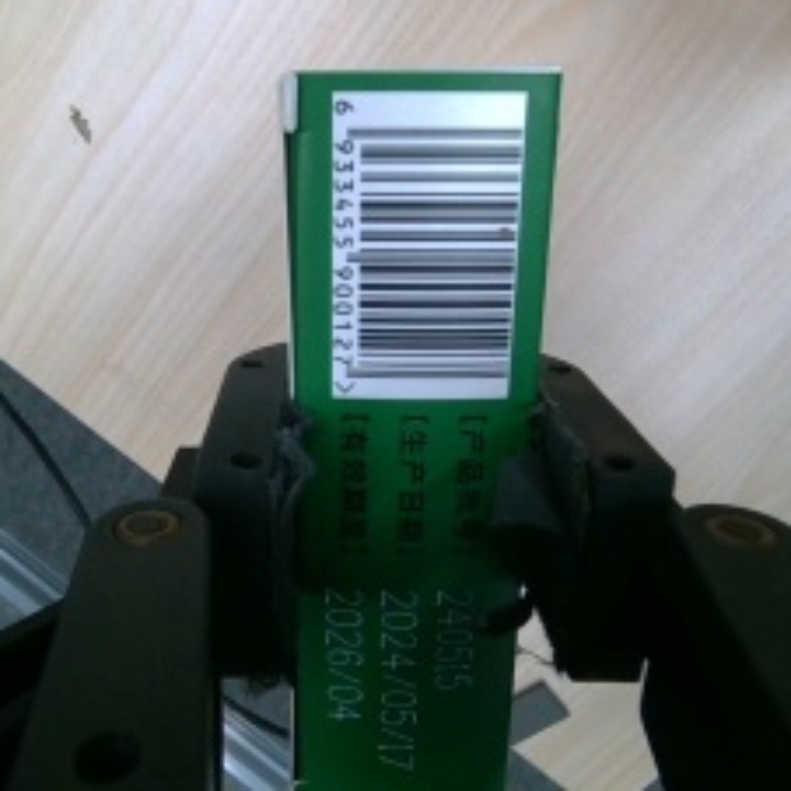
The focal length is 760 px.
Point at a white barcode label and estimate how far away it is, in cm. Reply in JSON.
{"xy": [428, 145], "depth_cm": 8.3}
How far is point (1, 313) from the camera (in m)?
0.344
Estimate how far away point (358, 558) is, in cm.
9.6
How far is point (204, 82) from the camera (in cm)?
30.2
